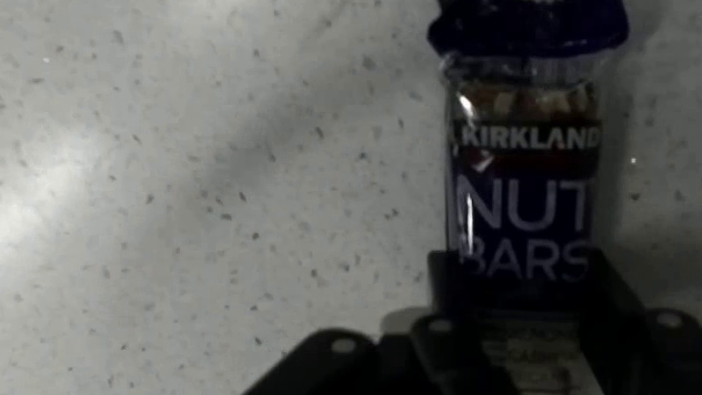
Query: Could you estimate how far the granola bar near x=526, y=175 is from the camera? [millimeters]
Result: Approximately 140 mm.
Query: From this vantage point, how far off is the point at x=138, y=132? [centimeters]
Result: Approximately 19.1 cm.
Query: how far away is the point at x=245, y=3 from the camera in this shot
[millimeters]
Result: Approximately 172 mm.
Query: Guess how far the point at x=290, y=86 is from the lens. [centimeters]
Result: Approximately 17.6 cm.
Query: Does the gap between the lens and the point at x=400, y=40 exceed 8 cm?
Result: Yes.
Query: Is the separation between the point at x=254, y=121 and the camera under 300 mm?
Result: Yes.
